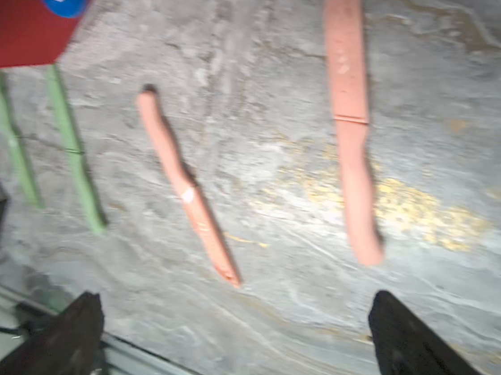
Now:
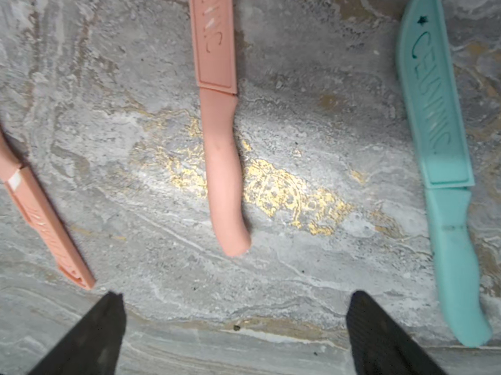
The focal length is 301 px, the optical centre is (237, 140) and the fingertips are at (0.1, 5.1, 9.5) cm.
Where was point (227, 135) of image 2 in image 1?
[360, 157]
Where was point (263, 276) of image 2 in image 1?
[397, 288]
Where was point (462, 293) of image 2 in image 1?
out of view
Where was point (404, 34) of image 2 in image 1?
out of view
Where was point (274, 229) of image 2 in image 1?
[408, 243]
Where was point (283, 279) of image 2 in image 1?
[418, 293]
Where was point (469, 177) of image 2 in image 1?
out of view
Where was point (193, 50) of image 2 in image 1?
[329, 91]
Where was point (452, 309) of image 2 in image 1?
out of view
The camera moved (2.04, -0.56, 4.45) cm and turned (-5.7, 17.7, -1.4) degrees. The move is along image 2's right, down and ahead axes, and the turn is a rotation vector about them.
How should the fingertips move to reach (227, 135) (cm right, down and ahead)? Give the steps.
Match in image 1: (360, 157)
Lens distortion: small
Without the rotation = (360, 157) rotated by (5.7, -17.7, 1.4) degrees = (261, 128)
Shift in x = 261 - 227 = 34 px
Pixels from centre = 261 - 237 = 24 px
Depth = (focal length * move right - pixels from centre * move ahead) / shift = (301 * 2.04 - 24 * 4.45) / 34 = (614.04 - 106.8) / 34 = 507.24 / 34 = 14.9 cm
Right of the camera = (x - centre x) * depth / focal length = (227 - 237) * 14.9 / 301 = -0.5 cm
Down from the camera = (y - centre y) * depth / focal length = (135 - 140) * 14.9 / 301 = -0.2 cm
From the fingertips = (right, down, depth) - fingertips = (-0.5, -0.2, 14.9) - (0.1, 5.1, 9.5) = (-0.6, -5.3, 5.4) cm
Between the fingers? no
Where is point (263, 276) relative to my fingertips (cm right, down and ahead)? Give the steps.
Match in image 1: (397, 288)
Lens distortion: small
Without the rotation = (397, 288) rotated by (5.7, -17.7, 1.4) degrees = (285, 242)
Shift in y = 242 - 276 = -34 px
Pixels from centre = 242 - 140 = 102 px
Depth = (focal length * move down - pixels from centre * move ahead) / shift = (301 * (-0.56) - 102 * 4.45) / (-34) = (-168.56 - 453.9) / (-34) = -622.46 / (-34) = 18.3 cm
Right of the camera ~ 1.6 cm
Down from the camera ~ 7.8 cm
From the fingertips = (right, down, depth) - fingertips = (1.6, 7.8, 18.3) - (0.1, 5.1, 9.5) = (1.5, 2.7, 8.8) cm
Between the fingers? no
